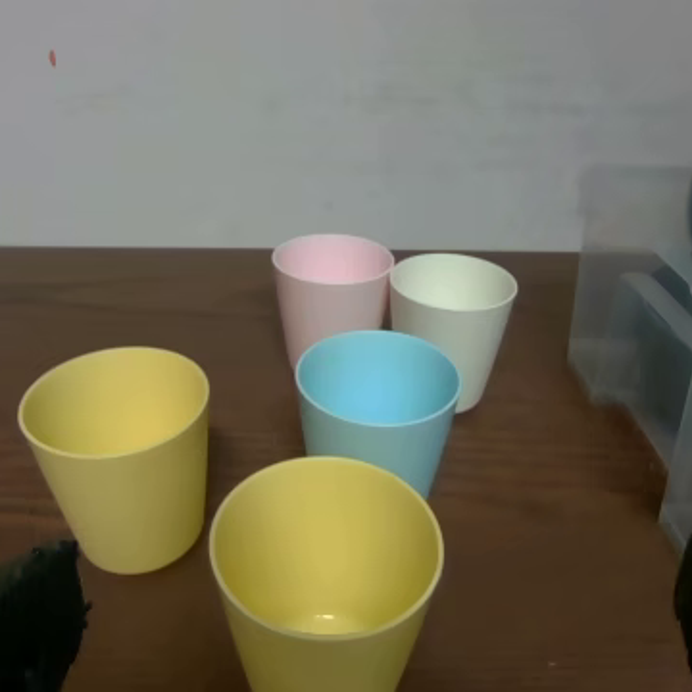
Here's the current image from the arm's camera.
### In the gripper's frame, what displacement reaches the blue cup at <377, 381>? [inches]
Right: 0.2 inches, down: 3.4 inches and forward: 8.3 inches.

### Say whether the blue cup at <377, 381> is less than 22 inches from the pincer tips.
Yes.

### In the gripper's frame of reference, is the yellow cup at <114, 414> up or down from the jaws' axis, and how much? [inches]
Down: 3.3 inches.

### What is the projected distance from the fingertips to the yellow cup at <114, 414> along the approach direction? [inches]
7.0 inches.

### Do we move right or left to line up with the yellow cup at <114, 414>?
Left.

